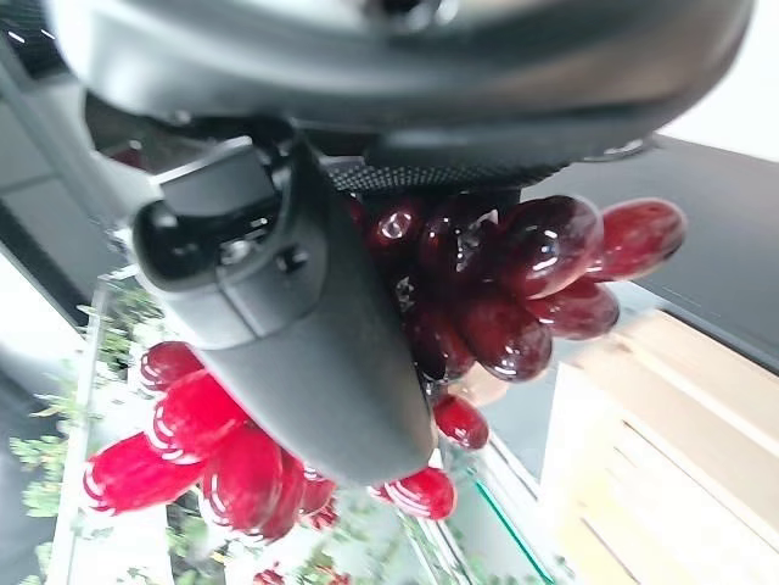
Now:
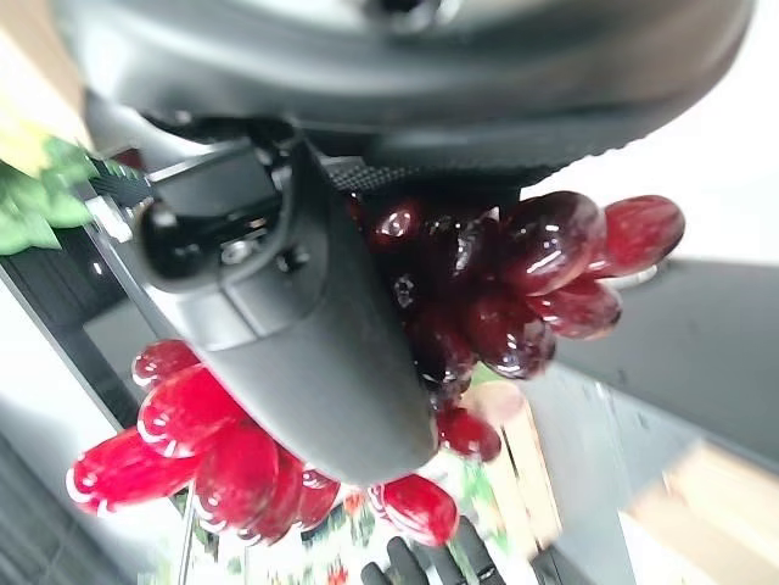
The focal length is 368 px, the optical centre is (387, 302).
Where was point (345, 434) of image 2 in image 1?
moved
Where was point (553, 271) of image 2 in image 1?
moved
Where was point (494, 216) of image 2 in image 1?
moved
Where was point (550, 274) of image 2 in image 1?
moved
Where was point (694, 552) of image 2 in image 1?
[632, 407]
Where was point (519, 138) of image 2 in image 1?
on the gripper
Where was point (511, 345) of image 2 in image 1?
moved
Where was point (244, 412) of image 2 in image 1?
moved
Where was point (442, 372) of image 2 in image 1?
on the gripper
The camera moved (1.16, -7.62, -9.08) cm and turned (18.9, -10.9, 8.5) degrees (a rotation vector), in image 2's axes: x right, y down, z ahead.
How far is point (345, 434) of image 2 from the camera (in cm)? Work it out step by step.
Match in image 1: it moved, so can't triangulate
Depth by eye: about 7.9 cm
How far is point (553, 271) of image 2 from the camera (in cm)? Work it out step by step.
Match in image 1: it moved, so can't triangulate
Depth by eye: about 9.4 cm
